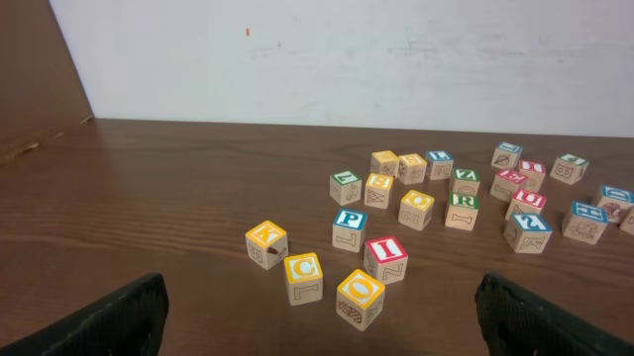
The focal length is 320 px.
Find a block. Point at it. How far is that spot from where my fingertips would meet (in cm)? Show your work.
Where the fingertips would meet: pixel (315, 292), depth ≈ 9.5 cm
Block: pixel (360, 290), depth ≈ 25.8 cm
Forward = object depth - fingertip depth = 25.8 - 9.5 = 16.3 cm
Right of the fingertips ≈ 3.4 cm
Down from the fingertips ≈ 5.6 cm
Total distance = √(forward² + right² + down²) = √(16.3² + 3.4² + 5.6²) = 17.6 cm
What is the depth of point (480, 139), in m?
0.563
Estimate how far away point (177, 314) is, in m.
0.272
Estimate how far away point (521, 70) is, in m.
0.534
